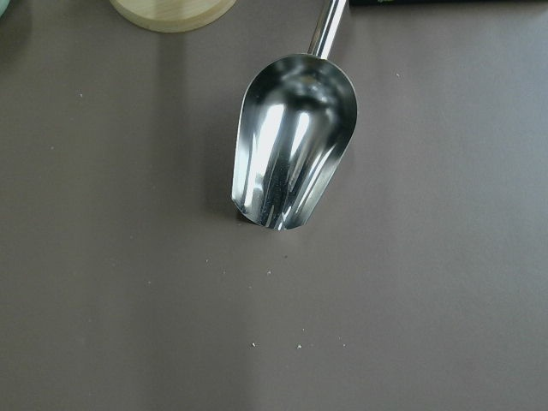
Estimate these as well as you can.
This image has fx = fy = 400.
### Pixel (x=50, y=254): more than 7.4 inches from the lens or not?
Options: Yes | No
Yes

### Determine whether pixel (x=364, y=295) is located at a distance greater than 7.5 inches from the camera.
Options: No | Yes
Yes

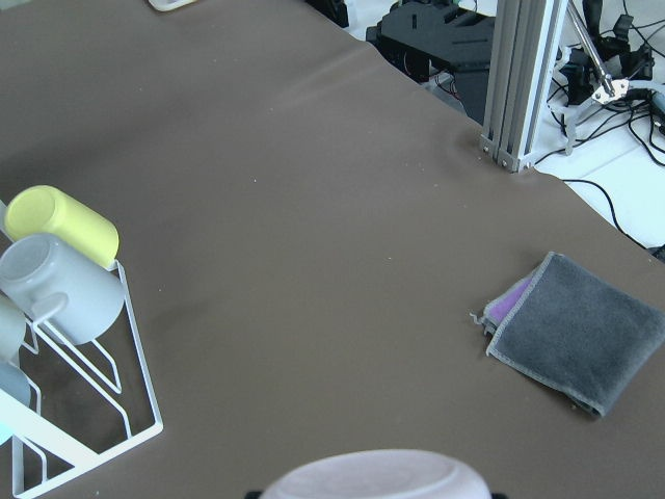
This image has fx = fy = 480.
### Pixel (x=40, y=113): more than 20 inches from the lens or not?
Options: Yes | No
Yes

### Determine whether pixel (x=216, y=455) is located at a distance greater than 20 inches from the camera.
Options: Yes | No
No

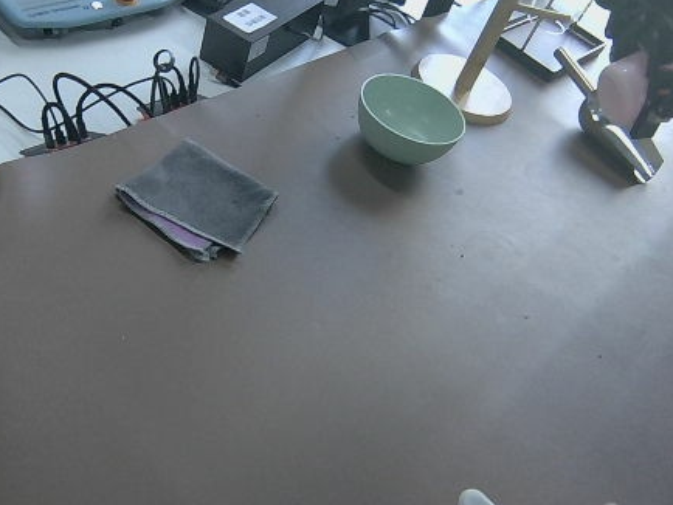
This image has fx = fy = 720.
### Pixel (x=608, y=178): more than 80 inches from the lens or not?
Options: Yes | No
No

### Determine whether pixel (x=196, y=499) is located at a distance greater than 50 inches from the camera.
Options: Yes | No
No

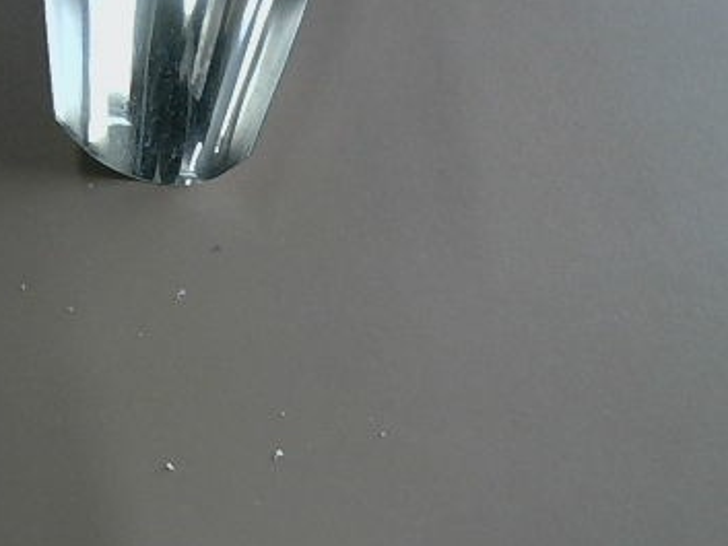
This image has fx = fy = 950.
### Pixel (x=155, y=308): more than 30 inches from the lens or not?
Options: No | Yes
No

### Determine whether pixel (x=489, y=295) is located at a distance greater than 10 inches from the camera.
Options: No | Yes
Yes

